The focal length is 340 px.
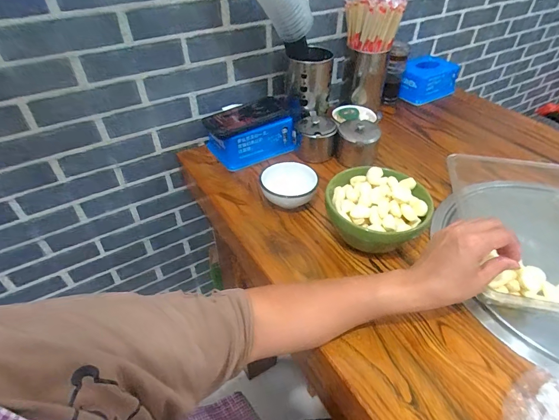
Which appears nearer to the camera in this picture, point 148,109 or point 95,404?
point 95,404

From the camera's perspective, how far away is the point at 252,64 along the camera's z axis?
0.725 metres

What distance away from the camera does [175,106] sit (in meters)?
0.683

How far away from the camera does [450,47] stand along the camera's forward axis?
104.8 centimetres

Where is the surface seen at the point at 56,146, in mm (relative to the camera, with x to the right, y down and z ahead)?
(-387, -109, 598)

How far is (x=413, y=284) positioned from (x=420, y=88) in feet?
2.299

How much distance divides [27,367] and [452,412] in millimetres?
386

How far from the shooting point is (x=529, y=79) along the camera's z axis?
1.462 metres

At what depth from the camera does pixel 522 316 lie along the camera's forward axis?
0.446 m

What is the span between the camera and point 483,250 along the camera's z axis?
349 millimetres

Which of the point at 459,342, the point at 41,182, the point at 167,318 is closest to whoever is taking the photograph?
the point at 167,318

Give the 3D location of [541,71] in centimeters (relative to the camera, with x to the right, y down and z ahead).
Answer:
(113.5, -59.6, 148.0)

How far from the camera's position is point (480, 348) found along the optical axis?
409 millimetres

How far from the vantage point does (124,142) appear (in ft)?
2.181

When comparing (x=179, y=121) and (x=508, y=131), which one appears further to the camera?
(x=508, y=131)

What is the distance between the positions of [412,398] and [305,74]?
57.7 centimetres

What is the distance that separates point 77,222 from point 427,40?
3.310 ft

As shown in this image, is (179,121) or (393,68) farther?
(393,68)

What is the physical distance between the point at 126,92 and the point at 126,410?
546mm

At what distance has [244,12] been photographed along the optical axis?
0.649m

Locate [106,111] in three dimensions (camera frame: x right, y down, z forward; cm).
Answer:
(-30.7, -17.4, 61.1)

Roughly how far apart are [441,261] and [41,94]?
2.041ft

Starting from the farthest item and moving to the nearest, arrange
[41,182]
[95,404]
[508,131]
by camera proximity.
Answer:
1. [508,131]
2. [41,182]
3. [95,404]
